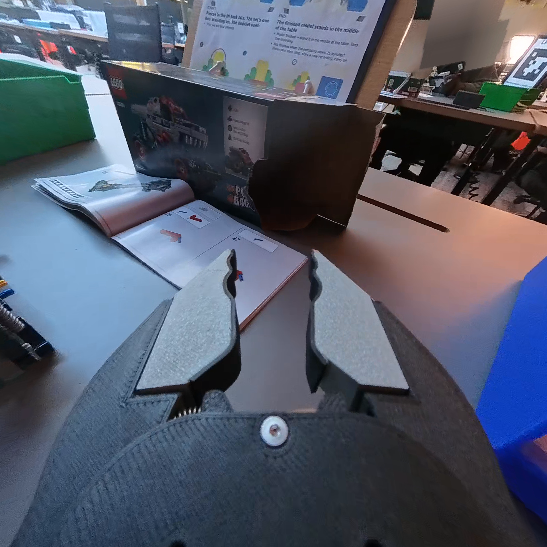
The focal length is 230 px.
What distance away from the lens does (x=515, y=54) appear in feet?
7.96

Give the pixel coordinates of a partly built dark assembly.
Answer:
[18,334]

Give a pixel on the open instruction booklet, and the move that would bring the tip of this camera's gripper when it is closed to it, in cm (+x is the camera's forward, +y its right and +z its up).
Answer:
(166, 233), offset (12.3, -12.9, 3.4)

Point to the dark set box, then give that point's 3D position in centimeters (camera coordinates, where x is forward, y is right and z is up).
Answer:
[237,142], at (25.5, -4.0, 14.6)

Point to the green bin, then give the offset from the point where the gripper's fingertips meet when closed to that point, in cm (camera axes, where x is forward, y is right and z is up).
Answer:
(38,112), offset (22.6, -38.7, 25.2)

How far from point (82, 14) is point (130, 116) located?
5.21m

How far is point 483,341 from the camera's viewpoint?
0.712 ft

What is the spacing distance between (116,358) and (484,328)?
303 millimetres

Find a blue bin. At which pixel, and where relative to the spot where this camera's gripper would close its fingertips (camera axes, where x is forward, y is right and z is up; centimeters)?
(521, 370), offset (-0.5, 16.0, -7.6)

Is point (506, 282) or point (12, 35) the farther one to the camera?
point (12, 35)

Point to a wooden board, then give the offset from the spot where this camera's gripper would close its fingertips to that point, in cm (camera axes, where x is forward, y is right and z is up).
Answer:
(284, 44), offset (17.5, 1.6, 31.3)

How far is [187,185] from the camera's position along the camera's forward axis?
0.33 meters

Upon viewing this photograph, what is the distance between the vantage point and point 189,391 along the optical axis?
0.204 feet

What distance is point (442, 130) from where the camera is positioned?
4.462ft

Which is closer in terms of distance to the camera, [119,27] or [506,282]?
[506,282]

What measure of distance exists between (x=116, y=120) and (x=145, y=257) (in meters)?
0.58

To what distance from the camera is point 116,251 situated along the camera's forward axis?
254 mm

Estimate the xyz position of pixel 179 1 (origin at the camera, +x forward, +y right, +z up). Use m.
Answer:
(4.968, -2.045, 5.887)

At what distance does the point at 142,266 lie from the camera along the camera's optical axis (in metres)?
0.24

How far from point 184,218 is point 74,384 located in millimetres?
205

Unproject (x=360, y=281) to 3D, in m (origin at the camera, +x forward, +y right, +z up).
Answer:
(0.259, 0.098, -0.009)

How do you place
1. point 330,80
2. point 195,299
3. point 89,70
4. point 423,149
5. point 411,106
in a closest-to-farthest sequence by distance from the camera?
point 195,299 < point 330,80 < point 411,106 < point 423,149 < point 89,70

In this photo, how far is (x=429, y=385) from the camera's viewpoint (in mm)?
63
